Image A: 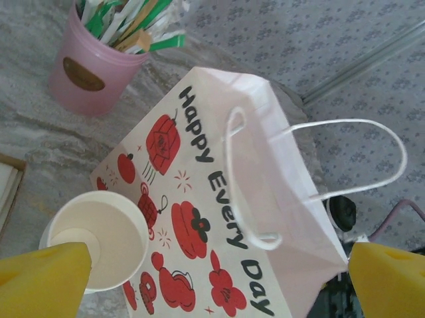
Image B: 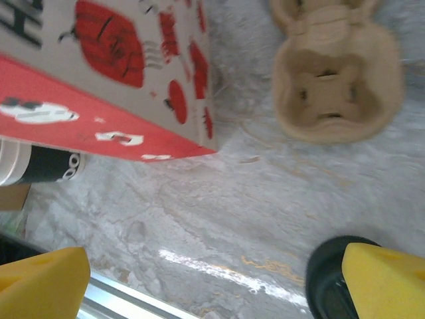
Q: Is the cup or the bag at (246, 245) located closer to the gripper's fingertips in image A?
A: bag
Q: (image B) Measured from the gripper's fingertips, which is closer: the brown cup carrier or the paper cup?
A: brown cup carrier
